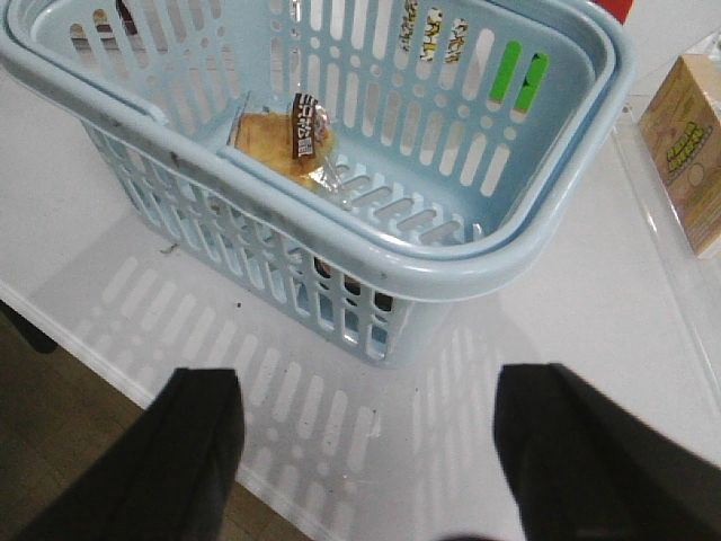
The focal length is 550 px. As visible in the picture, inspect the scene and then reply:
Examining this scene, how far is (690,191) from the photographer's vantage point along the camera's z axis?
0.460 meters

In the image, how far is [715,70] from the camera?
466mm

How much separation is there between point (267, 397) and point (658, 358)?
0.937ft

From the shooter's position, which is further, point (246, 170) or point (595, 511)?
point (246, 170)

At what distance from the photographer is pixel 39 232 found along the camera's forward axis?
436 mm

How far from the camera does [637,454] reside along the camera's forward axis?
0.078 meters

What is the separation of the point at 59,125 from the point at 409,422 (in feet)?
1.304

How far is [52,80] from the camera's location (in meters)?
0.267

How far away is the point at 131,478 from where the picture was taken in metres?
0.080

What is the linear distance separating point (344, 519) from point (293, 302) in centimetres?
13.8

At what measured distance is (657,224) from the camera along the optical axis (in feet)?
1.577

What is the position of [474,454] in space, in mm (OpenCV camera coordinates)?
(77, 129, 366)

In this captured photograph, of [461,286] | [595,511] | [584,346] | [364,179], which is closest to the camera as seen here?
[595,511]

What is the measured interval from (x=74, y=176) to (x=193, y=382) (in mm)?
428

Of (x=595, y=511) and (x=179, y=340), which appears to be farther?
(x=179, y=340)

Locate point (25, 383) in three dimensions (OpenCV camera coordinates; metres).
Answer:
(-0.710, 0.270, 1.198)

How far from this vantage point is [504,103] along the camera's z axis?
0.382 metres

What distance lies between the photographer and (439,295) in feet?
0.744

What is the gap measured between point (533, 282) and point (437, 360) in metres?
0.106

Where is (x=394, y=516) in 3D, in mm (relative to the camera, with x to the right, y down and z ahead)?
(23, 159, 342)

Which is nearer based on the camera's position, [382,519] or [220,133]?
[382,519]

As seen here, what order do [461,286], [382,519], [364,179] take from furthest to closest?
[364,179] → [382,519] → [461,286]

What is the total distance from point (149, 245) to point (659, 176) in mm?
442
